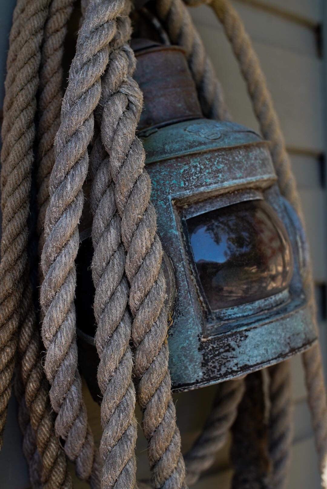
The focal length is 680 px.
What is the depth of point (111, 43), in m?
0.641
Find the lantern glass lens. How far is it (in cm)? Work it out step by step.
Position in the image: (240, 254)
Edge pixels: (224, 208), (256, 300)
Size in pixels = sqrt((256 - 224)^2 + (300 - 208)^2) = 97 px
Real size ≈ 9.6 cm
Depth = focal length * real size / size in pixels = 680 * 9.6 / 97 = 67.3 cm
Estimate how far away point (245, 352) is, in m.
0.650
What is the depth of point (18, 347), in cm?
66.4
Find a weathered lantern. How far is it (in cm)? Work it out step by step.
Position in the image: (211, 236)
Edge pixels: (174, 48), (241, 373)
Size in pixels = sqrt((241 - 174)^2 + (373 - 48)^2) = 332 px
Real size ≈ 32.7 cm
Depth = focal length * real size / size in pixels = 680 * 32.7 / 332 = 67.0 cm
